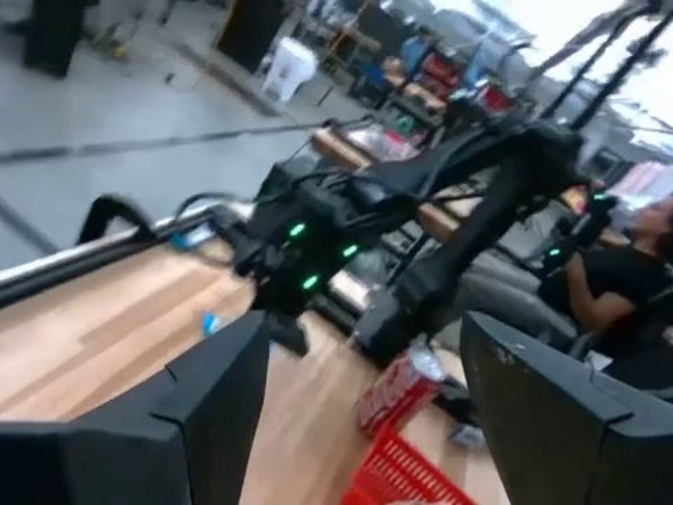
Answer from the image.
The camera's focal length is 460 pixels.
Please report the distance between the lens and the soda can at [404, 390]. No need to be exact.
about 539 millimetres
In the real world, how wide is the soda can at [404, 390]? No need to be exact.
about 63 millimetres
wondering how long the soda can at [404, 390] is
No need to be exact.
about 132 millimetres
